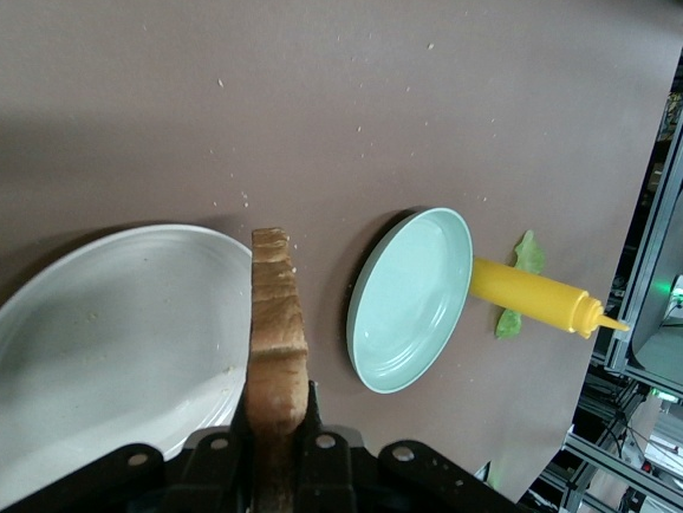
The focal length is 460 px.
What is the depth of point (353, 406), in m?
0.485
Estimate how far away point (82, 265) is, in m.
0.238
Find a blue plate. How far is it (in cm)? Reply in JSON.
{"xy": [414, 281], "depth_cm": 49.3}
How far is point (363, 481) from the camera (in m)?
0.107
